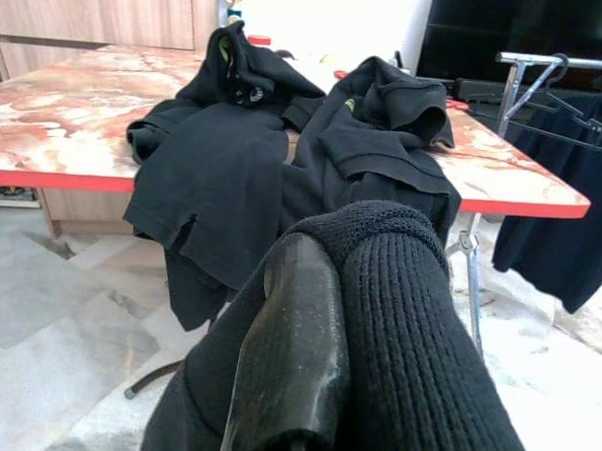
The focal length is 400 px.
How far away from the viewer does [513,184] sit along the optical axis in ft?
1.474

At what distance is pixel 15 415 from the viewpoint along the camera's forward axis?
90.5cm

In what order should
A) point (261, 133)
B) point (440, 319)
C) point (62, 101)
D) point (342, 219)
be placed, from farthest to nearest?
point (62, 101)
point (261, 133)
point (342, 219)
point (440, 319)

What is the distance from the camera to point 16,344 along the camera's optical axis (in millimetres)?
1065

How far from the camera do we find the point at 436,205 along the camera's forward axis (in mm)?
384

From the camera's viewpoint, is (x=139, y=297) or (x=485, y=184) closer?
(x=485, y=184)

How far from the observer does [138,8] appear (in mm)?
1082

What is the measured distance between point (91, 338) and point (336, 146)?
99.7 centimetres

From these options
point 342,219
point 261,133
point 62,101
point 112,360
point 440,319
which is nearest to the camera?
point 440,319

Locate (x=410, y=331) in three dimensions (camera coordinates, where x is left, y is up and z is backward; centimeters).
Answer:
(-1.7, -1.6, -6.2)

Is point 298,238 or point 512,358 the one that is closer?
point 298,238

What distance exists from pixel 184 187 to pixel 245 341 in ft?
1.063

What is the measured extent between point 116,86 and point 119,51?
13.29 inches

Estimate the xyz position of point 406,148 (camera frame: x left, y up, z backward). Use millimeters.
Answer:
(-116, 85, -435)

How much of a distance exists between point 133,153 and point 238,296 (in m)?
0.336

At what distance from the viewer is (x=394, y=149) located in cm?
40.4

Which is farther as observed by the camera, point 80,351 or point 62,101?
point 80,351

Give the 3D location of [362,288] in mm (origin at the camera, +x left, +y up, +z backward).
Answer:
(-11, -11, -69)

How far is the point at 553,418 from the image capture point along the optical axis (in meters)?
1.021

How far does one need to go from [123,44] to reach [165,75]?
0.483 meters

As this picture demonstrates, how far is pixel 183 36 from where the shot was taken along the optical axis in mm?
1121

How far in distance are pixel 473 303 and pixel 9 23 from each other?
1.509 metres

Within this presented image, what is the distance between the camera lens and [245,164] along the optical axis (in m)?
0.381
